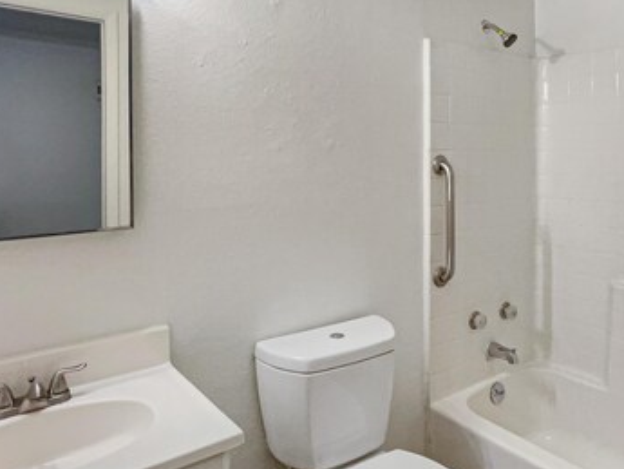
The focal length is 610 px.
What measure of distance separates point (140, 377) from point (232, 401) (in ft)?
1.04

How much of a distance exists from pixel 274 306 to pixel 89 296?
20.7 inches

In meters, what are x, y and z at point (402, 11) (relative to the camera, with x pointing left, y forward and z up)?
(-0.32, 2.16, 0.75)

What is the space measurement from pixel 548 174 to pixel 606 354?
81 centimetres

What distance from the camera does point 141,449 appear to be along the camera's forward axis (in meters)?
1.20

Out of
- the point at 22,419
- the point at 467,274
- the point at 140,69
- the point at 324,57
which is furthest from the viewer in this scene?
the point at 467,274

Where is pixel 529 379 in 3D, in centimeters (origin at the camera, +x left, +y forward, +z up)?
(-96, 252, -64)

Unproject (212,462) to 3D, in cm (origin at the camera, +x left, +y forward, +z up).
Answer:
(20, 124, -47)

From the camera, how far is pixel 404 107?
7.12 feet

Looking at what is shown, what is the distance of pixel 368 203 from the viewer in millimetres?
2088

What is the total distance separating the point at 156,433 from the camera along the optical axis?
1.27 metres

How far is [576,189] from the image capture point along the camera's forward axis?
8.12 feet

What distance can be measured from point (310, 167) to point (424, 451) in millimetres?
1187

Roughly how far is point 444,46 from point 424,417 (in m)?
1.39

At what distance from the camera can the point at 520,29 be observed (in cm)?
257

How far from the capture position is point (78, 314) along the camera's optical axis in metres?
1.58

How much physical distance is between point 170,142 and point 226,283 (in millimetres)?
410

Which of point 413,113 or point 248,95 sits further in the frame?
point 413,113

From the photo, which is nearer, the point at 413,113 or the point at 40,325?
the point at 40,325

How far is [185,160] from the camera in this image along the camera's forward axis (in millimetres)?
1730

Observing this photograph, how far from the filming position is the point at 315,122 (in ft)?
6.41

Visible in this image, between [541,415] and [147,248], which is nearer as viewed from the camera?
[147,248]

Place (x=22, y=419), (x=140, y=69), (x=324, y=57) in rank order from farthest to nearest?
1. (x=324, y=57)
2. (x=140, y=69)
3. (x=22, y=419)
